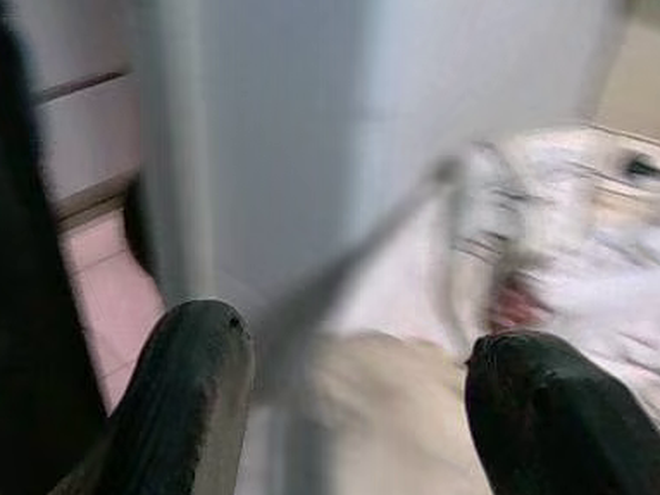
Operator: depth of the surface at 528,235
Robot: Approx. 31.5cm
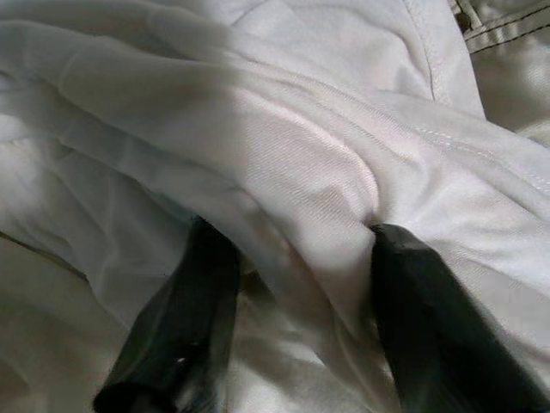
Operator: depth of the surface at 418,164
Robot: Approx. 9.8cm
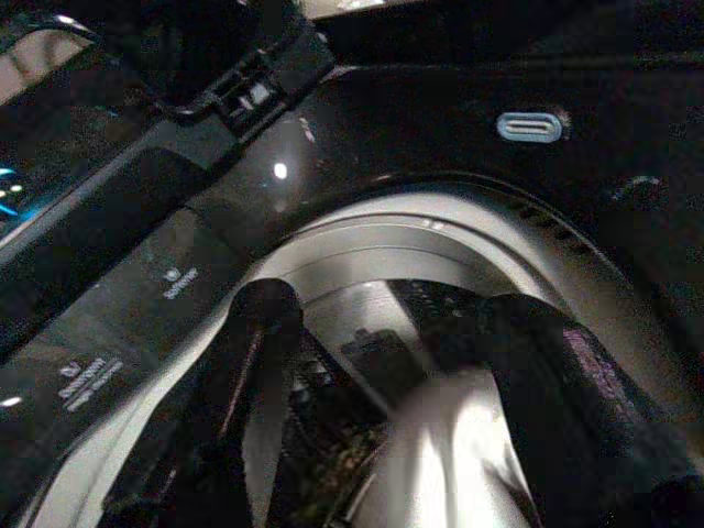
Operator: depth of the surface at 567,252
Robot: Approx. 27.8cm
